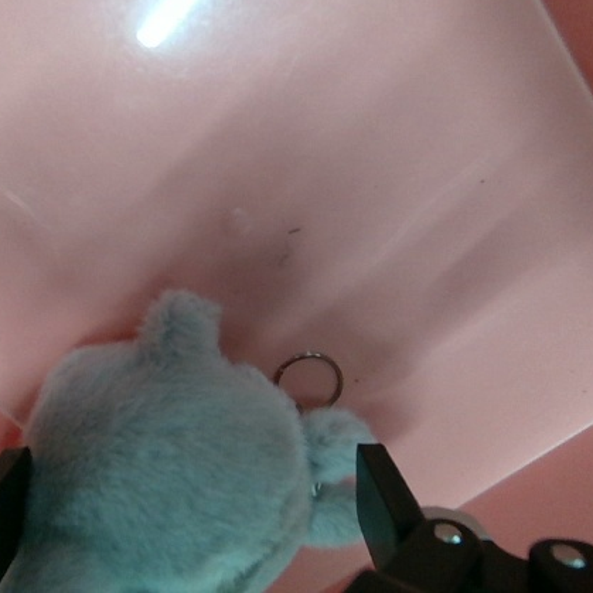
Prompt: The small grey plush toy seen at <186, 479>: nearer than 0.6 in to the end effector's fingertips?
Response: no

